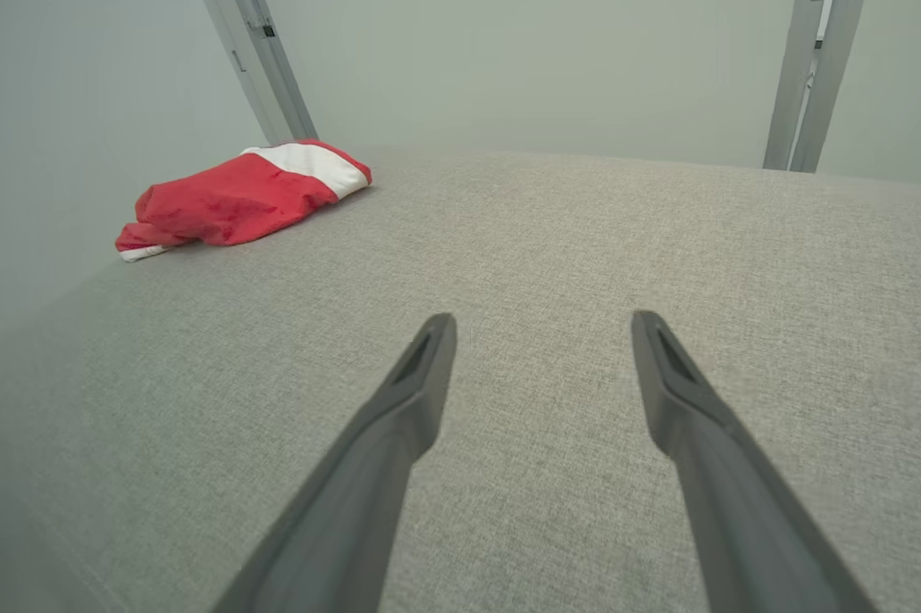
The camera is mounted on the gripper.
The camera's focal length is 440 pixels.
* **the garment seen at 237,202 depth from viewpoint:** 38 cm.
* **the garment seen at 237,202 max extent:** 24 cm.
